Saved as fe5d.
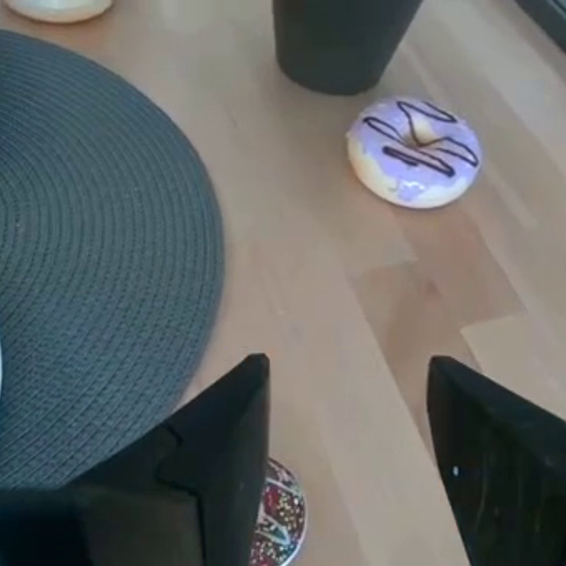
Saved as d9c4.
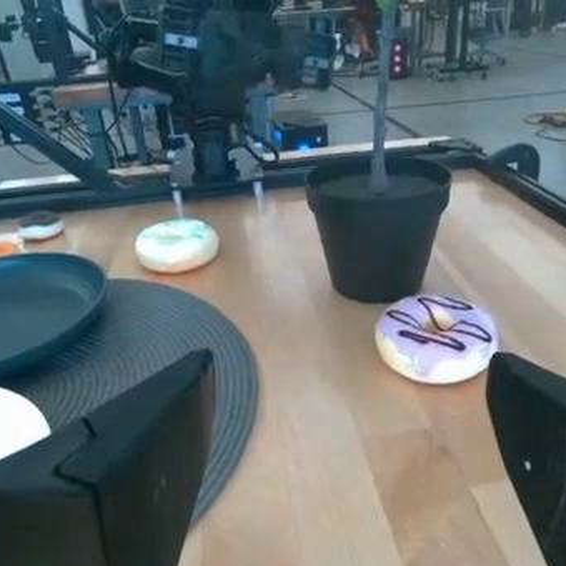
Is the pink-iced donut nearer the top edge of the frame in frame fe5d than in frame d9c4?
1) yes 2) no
1
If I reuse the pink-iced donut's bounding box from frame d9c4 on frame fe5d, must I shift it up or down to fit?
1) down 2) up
2
